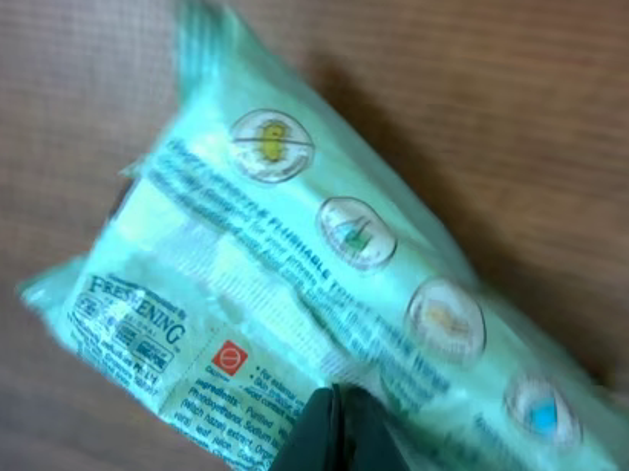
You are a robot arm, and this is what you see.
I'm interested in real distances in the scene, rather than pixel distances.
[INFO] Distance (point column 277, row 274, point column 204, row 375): 25 mm
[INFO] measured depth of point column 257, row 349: 93 mm
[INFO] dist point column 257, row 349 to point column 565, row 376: 58 mm
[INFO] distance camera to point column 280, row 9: 107 mm
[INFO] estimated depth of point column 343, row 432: 80 mm
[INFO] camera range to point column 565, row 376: 91 mm
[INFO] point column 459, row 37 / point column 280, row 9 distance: 39 mm
